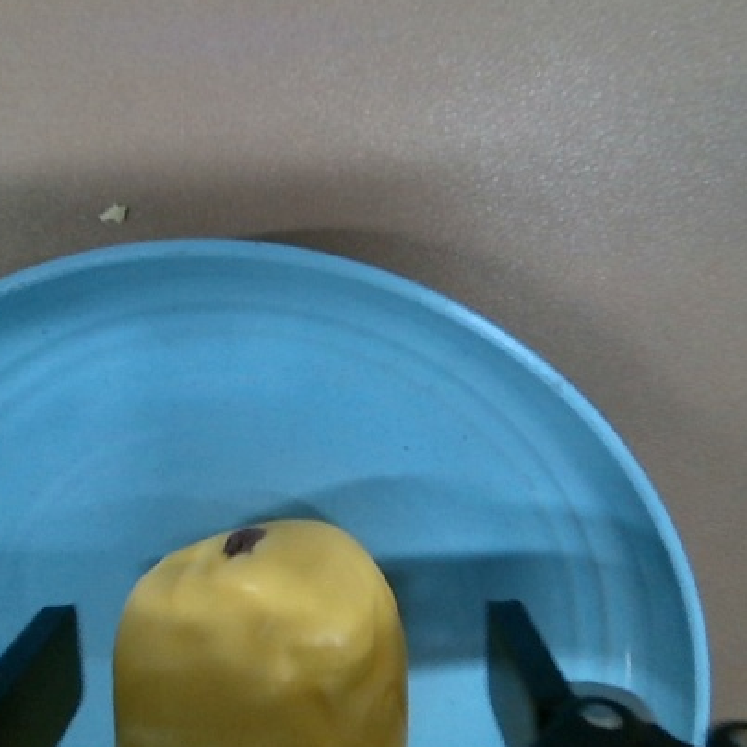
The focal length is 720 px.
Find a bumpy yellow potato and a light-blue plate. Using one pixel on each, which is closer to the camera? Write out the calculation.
Bumpy yellow potato: pixel (262, 670), depth ≈ 12.0 cm
Light-blue plate: pixel (115, 404), depth ≈ 15.2 cm
Depths: 12.0 < 15.2
Answer: bumpy yellow potato
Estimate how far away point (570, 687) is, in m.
0.120
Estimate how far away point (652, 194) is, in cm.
14.5
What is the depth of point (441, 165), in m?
0.146
